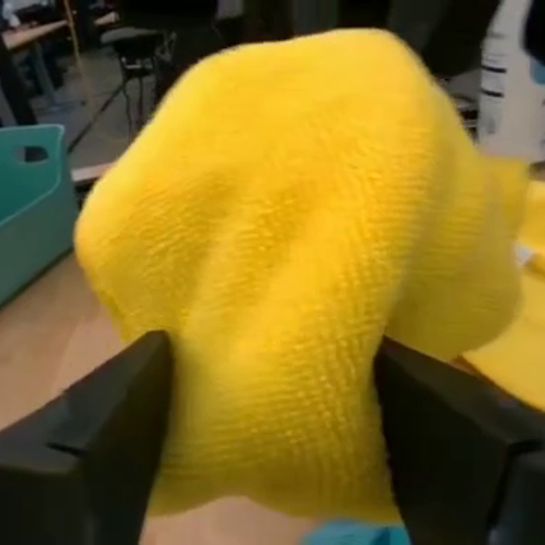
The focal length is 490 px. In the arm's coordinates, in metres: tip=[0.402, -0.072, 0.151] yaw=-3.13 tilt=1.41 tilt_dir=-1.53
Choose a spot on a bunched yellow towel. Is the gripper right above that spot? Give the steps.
Bunched yellow towel: pixel (298, 259)
Spot straight below the gripper: (264, 362)
Gap right in the image ≈ 0.011 m
Gap up in the image ≈ -0.004 m
Image right, in the arm's axes = (cos(yaw), sin(yaw)) = (cos(-3.13), sin(-3.13)) = (-1.000, -0.012)
Image up, in the arm's axes = (-sin(yaw), cos(yaw)) = (0.012, -1.000)
Move = gap right × image right + gap up × image up = 0.011 × (-1.000, -0.012) + (-0.004) × (0.012, -1.000) = (-0.011, 0.004) m
Goal = tip + move = (0.402, -0.072) + (-0.011, 0.004) = (0.391, -0.068) m
Length of the move = √((-0.011)² + 0.004²) = 0.012 m
Lined up (within 0.02 m)? 0.012 < 0.02, so yes
